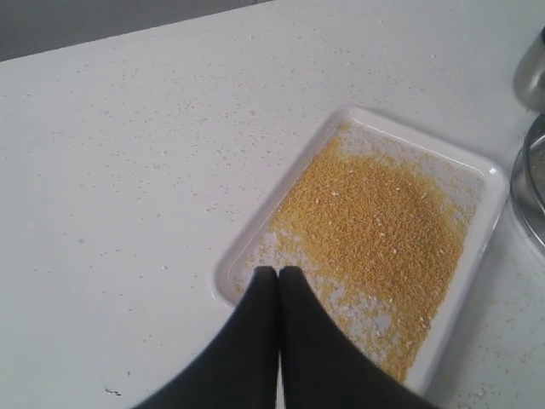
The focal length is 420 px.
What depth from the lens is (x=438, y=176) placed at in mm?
421

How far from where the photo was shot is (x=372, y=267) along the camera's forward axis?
37.0 cm

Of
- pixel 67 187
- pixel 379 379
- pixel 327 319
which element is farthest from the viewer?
pixel 67 187

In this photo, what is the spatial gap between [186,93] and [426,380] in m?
0.389

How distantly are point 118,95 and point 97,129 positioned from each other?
2.24 inches

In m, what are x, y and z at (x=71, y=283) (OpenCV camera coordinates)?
(-0.180, 0.088, 0.380)

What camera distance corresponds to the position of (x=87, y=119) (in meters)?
0.493

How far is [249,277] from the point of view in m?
0.374

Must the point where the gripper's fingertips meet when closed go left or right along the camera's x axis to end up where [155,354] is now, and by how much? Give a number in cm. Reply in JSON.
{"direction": "left", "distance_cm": 9.6}

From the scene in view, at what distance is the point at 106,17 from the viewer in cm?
56.1

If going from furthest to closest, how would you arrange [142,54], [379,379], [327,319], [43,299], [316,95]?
[142,54]
[316,95]
[43,299]
[327,319]
[379,379]

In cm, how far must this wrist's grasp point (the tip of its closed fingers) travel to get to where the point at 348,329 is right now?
24.8

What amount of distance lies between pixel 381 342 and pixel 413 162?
7.33 inches

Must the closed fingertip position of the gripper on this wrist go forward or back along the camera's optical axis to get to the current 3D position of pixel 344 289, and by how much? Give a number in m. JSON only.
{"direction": "forward", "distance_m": 0.242}

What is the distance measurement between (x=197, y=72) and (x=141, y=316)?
12.08 inches

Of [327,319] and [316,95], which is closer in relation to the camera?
[327,319]

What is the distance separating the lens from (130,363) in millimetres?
339

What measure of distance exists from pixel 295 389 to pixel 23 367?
1.188 feet

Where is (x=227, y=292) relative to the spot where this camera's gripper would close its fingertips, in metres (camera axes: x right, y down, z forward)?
(-0.040, 0.062, 0.247)

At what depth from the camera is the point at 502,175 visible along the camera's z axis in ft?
1.343

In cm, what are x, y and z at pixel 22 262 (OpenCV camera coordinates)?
(-23.2, 7.1, 39.5)

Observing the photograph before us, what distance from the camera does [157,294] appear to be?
0.371 meters

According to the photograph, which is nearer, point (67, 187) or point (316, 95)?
point (67, 187)

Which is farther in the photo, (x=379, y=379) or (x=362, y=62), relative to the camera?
(x=362, y=62)

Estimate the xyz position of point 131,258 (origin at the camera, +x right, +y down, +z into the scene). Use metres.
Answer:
(-0.130, 0.068, 0.391)

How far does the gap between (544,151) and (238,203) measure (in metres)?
0.311

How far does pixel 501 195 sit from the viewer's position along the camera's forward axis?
0.401 meters
